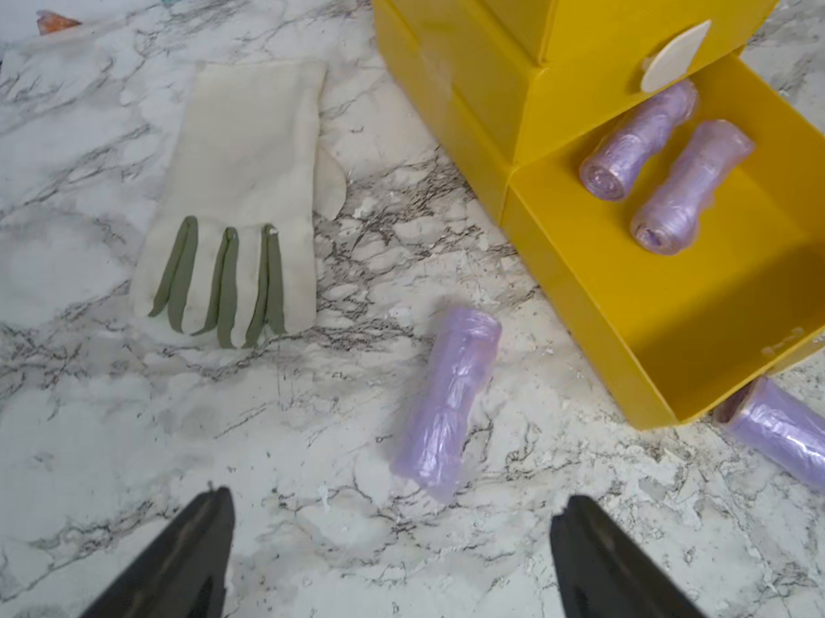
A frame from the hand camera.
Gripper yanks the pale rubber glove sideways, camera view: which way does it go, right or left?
right
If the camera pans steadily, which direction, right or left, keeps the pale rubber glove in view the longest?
left
